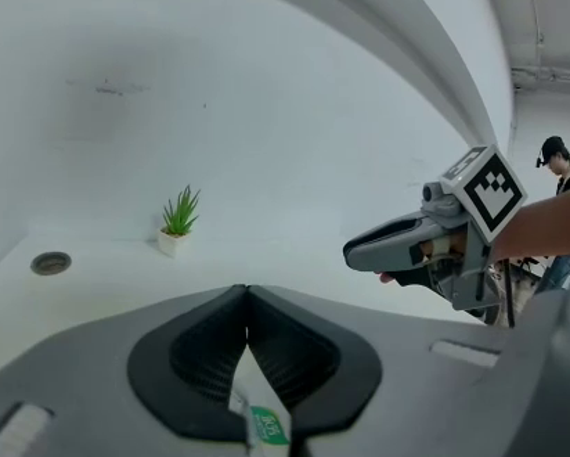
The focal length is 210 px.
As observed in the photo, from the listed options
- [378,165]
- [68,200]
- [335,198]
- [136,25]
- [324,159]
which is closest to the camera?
[136,25]

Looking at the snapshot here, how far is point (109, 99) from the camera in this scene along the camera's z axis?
0.232 metres

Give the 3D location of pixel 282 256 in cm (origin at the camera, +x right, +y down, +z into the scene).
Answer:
(-0.4, 6.4, 47.9)

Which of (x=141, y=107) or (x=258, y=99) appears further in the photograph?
(x=258, y=99)

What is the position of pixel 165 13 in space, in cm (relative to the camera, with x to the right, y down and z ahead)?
(-20.1, -38.0, 20.8)

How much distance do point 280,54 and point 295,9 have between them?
0.447 ft

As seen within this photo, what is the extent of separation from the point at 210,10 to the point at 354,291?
626mm

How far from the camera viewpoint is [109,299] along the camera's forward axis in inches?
8.82

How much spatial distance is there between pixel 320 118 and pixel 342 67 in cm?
16.7

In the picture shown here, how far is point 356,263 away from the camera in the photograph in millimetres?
228

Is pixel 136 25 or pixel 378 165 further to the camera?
pixel 378 165

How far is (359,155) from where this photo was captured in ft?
2.002

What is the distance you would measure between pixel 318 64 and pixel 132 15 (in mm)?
426

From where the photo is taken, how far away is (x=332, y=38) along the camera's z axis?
406 mm

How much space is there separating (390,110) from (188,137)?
2.183ft

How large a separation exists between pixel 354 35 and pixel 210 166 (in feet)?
1.825

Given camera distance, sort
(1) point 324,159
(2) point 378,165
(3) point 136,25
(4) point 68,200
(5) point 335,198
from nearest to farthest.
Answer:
(3) point 136,25 → (4) point 68,200 → (1) point 324,159 → (5) point 335,198 → (2) point 378,165

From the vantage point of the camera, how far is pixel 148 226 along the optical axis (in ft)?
1.195

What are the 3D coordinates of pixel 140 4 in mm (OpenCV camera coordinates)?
(-240, -386, 177)

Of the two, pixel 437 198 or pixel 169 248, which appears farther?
pixel 169 248

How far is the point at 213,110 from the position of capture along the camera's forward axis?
0.340 meters

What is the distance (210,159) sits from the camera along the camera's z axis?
380 millimetres

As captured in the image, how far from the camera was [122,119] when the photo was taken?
0.851ft
